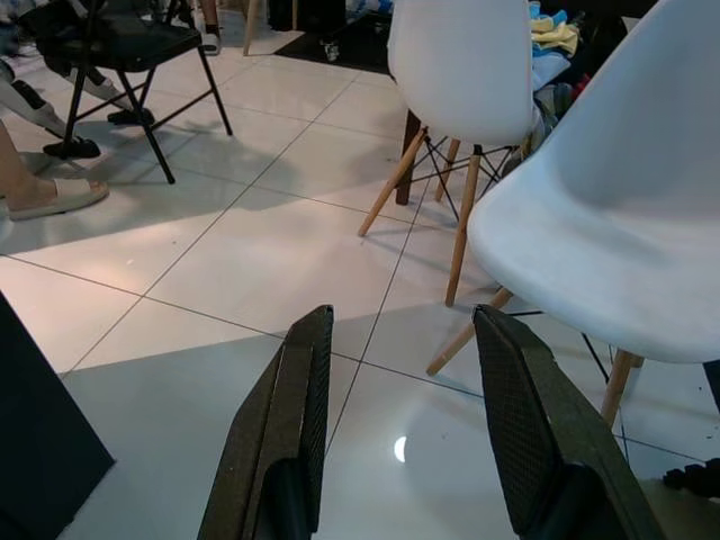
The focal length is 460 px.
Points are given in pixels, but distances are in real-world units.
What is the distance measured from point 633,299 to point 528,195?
257 millimetres

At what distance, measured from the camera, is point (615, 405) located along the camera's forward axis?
76.2 centimetres

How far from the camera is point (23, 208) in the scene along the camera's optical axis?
3.937 ft

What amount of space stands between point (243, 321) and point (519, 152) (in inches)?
27.28

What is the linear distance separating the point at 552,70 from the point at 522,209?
0.974ft

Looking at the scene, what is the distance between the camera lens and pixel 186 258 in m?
1.166

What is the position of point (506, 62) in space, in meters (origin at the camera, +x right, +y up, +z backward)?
(0.252, 0.349, -0.794)

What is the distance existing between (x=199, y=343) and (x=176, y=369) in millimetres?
74

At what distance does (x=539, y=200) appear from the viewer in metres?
0.804

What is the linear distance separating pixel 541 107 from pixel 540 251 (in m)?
0.339

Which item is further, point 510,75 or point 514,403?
point 510,75

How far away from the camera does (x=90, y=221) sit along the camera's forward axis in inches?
48.64

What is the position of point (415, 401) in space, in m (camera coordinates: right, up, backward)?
(0.108, -0.276, -0.916)

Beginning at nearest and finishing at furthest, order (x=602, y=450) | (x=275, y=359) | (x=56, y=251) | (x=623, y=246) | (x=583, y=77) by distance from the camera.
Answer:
(x=602, y=450) → (x=275, y=359) → (x=623, y=246) → (x=583, y=77) → (x=56, y=251)

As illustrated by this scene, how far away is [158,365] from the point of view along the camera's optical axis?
3.052 ft

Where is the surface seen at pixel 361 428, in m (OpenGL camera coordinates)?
(0.000, -0.312, -0.866)

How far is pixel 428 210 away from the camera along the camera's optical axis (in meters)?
1.411

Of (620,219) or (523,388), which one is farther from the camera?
(620,219)

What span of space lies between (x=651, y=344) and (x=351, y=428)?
52.6 cm

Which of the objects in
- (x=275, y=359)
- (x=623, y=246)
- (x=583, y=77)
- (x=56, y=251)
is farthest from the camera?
(x=56, y=251)

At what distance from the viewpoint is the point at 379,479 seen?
0.801 m

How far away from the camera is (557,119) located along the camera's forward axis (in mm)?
899
